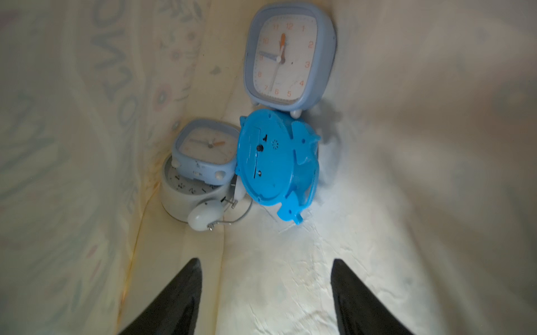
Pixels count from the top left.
Operator: on the wrist cam picture how far up or down is the pale blue alarm clock located at [291, 35] from where the fingers aim
Robot: Up: 11.2 centimetres
Operator: From the camera, how far is the pale blue alarm clock located at [291, 35]?
Robot: Approximately 18.8 centimetres
Operator: Is the gripper more to the left than the pale blue alarm clock located at [291, 35] is? Reply YES or NO.
Robot: YES
